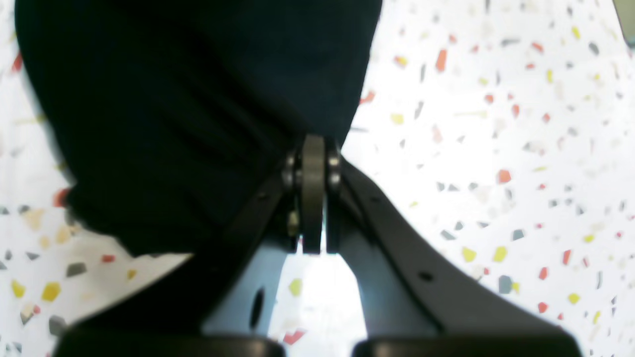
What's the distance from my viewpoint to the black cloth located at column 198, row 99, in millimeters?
174
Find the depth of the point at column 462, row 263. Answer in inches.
7.9
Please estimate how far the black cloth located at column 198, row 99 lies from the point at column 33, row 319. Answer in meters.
0.171
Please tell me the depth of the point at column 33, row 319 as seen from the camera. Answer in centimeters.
16.5
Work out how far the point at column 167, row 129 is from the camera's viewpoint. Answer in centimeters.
17.5
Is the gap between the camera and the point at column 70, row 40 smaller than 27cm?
Yes.
